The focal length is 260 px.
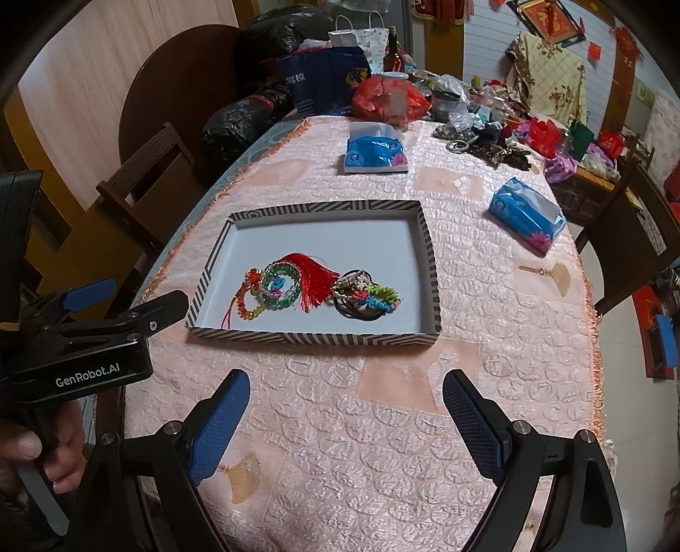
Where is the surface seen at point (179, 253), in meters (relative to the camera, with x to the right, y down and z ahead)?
(-0.325, -0.098, 0.448)

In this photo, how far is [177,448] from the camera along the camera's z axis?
0.06 m

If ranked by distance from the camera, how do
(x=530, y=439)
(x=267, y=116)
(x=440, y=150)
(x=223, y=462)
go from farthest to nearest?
(x=267, y=116) → (x=440, y=150) → (x=223, y=462) → (x=530, y=439)

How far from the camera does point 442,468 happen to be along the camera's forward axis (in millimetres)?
226

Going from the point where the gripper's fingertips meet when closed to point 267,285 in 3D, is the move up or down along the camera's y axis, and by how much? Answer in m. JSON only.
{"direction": "up", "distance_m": 0.061}

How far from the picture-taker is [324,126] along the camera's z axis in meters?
0.66

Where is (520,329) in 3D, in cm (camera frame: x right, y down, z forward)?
(24.0, 3.8, 29.2)

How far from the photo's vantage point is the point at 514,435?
6.6 centimetres

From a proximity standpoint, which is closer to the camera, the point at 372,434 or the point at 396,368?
the point at 372,434

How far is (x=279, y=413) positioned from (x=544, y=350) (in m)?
0.35

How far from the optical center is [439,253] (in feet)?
1.22

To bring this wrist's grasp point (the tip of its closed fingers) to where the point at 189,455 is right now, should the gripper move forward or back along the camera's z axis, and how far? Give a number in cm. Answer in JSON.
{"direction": "back", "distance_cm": 6.6}

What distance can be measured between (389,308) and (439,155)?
1.448ft

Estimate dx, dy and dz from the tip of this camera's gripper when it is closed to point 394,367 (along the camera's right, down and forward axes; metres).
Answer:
(0.060, 0.039, 0.165)

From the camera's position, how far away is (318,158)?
1.816 ft

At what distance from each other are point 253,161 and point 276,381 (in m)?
0.58

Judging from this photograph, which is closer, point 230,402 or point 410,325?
point 230,402

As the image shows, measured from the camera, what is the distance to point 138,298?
40.8 centimetres

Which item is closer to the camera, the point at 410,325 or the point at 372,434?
the point at 372,434

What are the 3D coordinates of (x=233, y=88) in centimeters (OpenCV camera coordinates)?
(-54.8, -107.8, 91.1)

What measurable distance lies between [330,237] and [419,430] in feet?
1.00

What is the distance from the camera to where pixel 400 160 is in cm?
46.6

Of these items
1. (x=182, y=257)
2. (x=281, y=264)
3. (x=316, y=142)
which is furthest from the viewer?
(x=316, y=142)

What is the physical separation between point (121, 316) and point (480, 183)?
0.59 meters

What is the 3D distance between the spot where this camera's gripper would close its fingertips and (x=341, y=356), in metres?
0.18

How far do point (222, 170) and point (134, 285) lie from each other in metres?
0.54

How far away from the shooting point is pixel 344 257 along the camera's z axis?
0.38 metres
